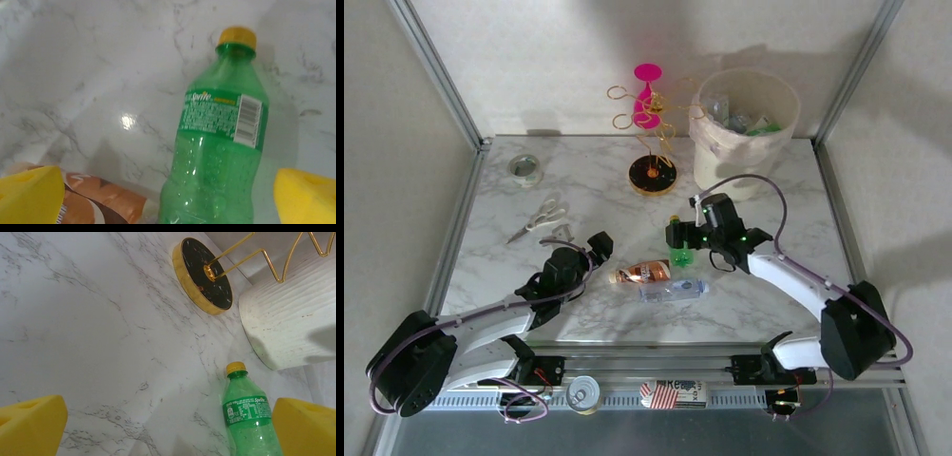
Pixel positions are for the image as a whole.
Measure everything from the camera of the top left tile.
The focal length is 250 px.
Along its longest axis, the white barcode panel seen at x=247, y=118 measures 31 mm.
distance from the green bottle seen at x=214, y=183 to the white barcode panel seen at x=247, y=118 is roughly 46 mm
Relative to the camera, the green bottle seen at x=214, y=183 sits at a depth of 153 mm.
